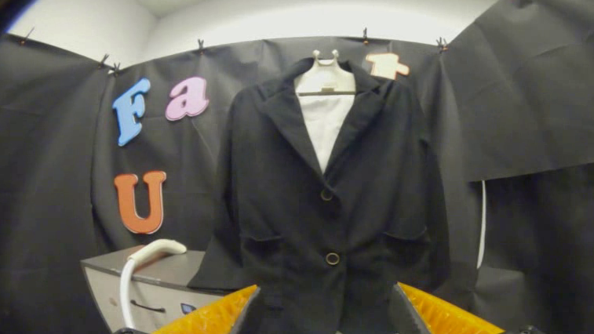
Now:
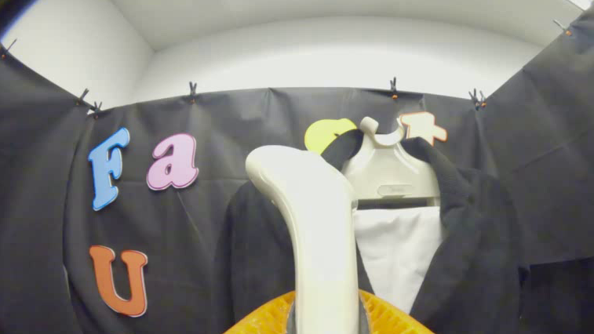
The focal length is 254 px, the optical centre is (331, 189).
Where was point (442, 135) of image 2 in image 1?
[404, 70]
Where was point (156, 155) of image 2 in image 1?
[173, 95]
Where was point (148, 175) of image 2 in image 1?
[167, 110]
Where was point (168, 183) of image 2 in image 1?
[183, 113]
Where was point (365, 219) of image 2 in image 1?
[306, 100]
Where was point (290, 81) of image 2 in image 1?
[280, 33]
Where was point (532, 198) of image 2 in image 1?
[479, 122]
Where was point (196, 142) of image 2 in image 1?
[206, 82]
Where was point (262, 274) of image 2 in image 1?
[251, 130]
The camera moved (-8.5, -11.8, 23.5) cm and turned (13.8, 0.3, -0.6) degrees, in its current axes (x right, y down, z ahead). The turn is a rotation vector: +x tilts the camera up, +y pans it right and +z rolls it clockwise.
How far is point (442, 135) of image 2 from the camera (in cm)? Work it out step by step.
Match in image 1: (404, 70)
Lens distortion: too large to triangulate
Depth ~ 86.2 cm
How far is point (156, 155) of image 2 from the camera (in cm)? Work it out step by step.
Match in image 1: (173, 95)
Lens distortion: too large to triangulate
Depth ~ 70.6 cm
